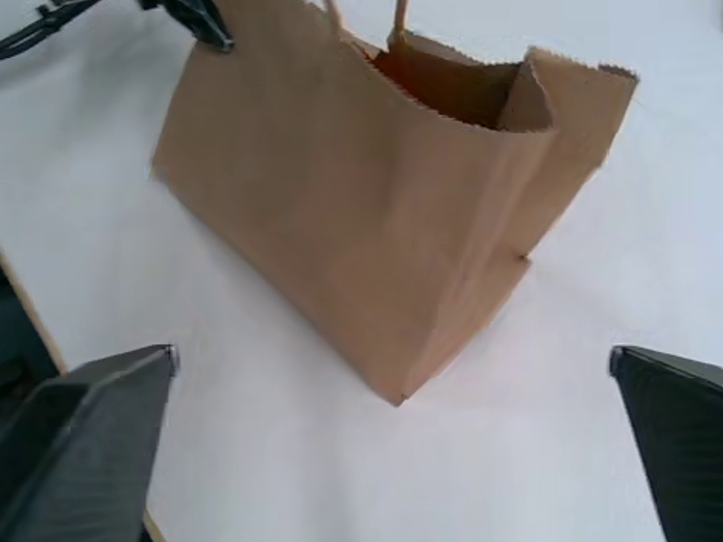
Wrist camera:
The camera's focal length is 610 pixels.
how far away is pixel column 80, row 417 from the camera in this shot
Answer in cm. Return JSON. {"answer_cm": 6.6}
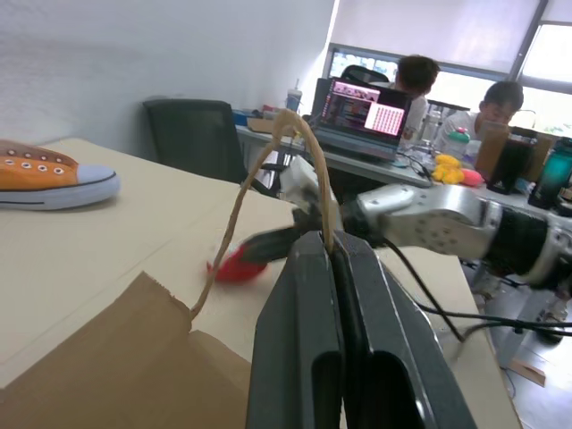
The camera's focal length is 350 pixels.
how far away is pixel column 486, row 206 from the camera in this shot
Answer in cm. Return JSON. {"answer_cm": 34.4}
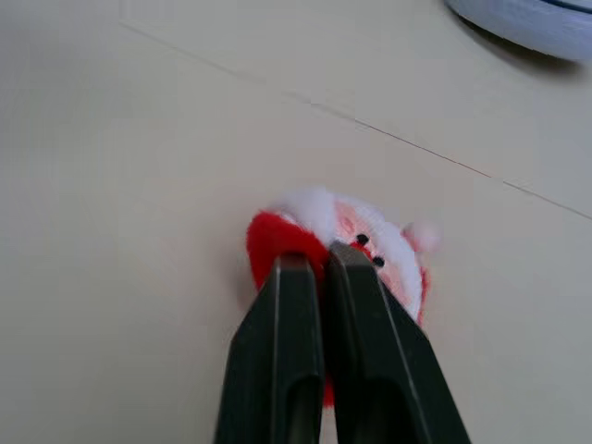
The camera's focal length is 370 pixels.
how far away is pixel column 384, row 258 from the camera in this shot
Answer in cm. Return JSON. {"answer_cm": 11.8}
